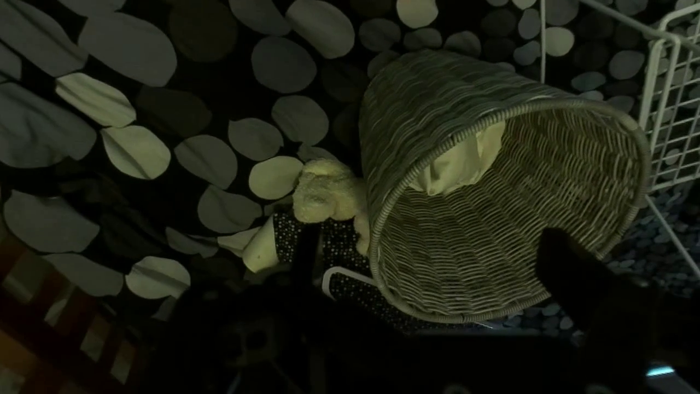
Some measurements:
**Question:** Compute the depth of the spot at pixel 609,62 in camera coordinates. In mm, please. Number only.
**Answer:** 557

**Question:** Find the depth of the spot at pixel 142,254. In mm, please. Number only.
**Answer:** 636

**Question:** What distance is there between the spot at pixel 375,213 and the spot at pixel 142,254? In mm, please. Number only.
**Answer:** 457

